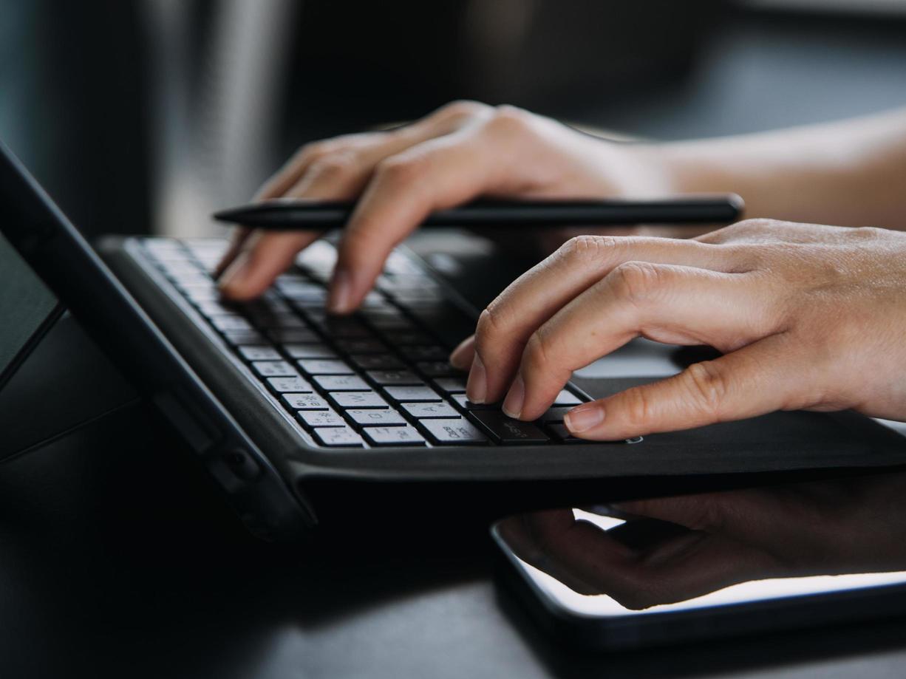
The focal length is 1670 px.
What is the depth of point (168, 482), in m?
0.371
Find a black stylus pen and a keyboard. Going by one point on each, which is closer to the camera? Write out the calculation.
Black stylus pen: pixel (496, 215), depth ~ 51.0 cm
Keyboard: pixel (355, 353), depth ~ 42.5 cm
Compare the depths: 42.5 < 51.0
Answer: keyboard
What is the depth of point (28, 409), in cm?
39.2
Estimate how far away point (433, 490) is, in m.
0.352
